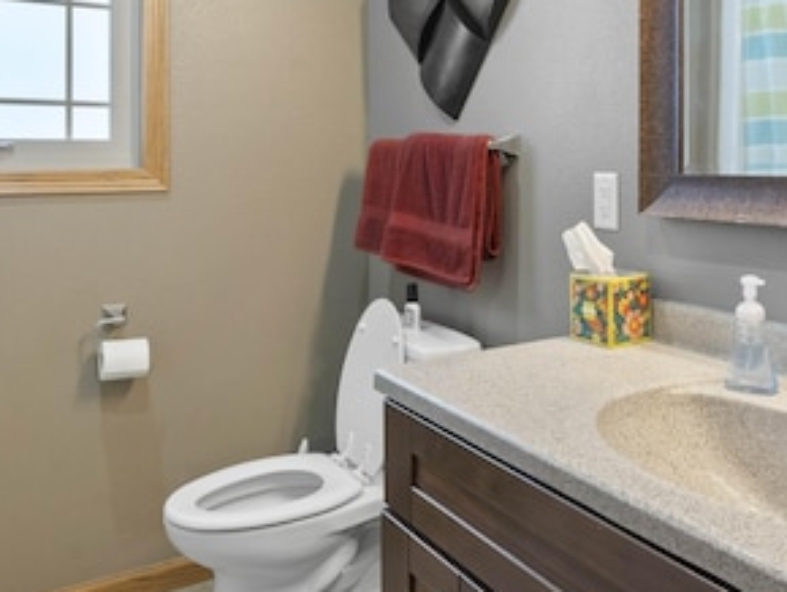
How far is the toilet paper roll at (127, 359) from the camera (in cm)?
208.8
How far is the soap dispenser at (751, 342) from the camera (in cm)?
122.5
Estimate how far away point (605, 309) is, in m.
1.521
